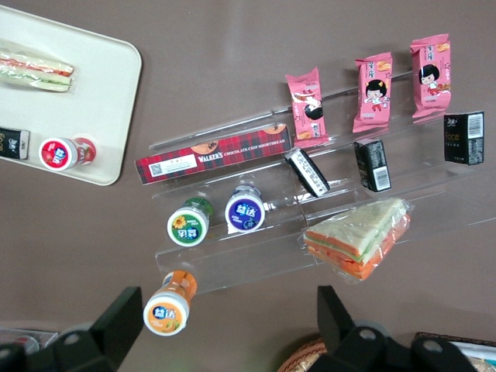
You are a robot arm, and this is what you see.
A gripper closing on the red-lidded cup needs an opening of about 4.8 centimetres.
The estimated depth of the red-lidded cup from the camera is 48.1 centimetres.
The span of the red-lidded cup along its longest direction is 9.1 centimetres.
